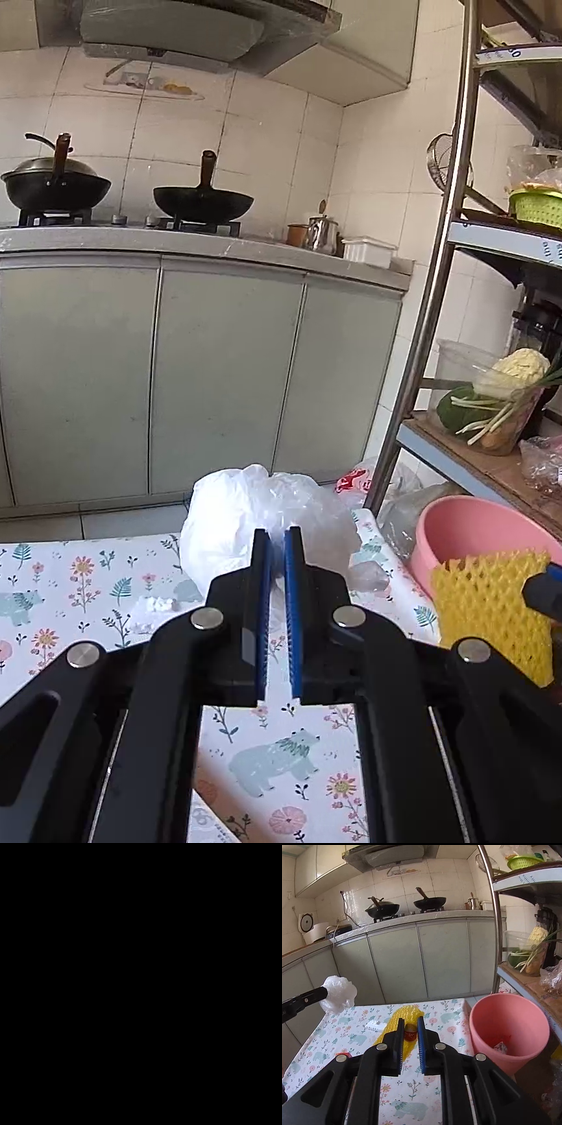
Looking at this photo, what's the depth of the small red tin at (410, 1033) (inches)? A rough figure will do. Reply in plain English.
Answer: It's 5in away.
distance from camera to the white scrap at (375, 1024) (inches)? A rough figure will do. Reply in plain English.
Answer: Around 14in.
What's the z-distance of the pink bin at (509, 1032) from the camera (inches)? A rough figure will do. Reply in plain English.
Answer: I'd estimate 14in.
